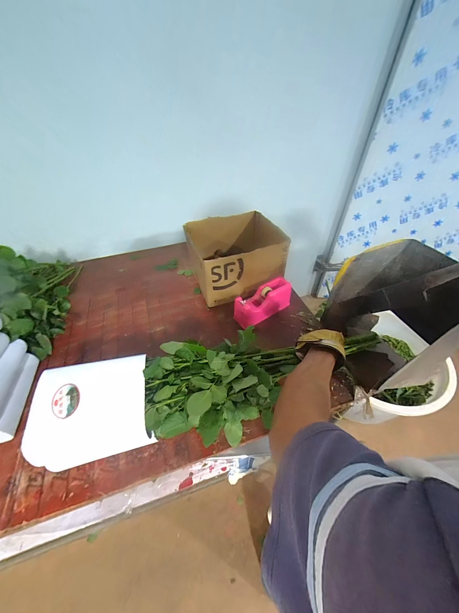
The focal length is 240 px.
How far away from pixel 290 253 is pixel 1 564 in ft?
5.989

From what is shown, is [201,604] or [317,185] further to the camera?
[317,185]

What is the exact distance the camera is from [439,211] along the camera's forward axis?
4.081 feet

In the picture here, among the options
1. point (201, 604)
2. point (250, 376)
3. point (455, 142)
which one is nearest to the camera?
point (250, 376)

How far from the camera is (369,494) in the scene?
0.132 metres

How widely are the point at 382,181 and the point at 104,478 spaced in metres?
1.564

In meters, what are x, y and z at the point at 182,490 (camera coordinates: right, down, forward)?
(-0.167, 0.652, 0.836)

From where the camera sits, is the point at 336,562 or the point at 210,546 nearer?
the point at 336,562

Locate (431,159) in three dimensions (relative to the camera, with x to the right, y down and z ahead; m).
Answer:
(0.931, -0.675, 1.085)

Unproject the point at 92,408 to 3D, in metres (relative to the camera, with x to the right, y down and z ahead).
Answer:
(-0.273, 0.202, 0.471)

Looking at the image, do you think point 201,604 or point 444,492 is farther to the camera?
point 201,604

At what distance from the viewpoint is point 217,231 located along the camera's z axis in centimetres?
91.6

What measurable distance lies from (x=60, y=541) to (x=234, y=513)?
0.626 m

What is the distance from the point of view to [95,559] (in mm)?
911

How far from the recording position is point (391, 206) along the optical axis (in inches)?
49.42

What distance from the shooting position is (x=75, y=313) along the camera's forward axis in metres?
0.815

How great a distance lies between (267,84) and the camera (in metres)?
0.473

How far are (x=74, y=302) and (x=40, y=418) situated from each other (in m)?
0.505

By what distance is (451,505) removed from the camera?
0.344 ft

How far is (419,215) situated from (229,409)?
4.791 ft

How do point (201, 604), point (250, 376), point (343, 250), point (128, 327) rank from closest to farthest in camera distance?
point (250, 376), point (128, 327), point (201, 604), point (343, 250)

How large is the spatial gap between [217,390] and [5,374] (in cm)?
52.1

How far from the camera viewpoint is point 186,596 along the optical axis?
0.860m
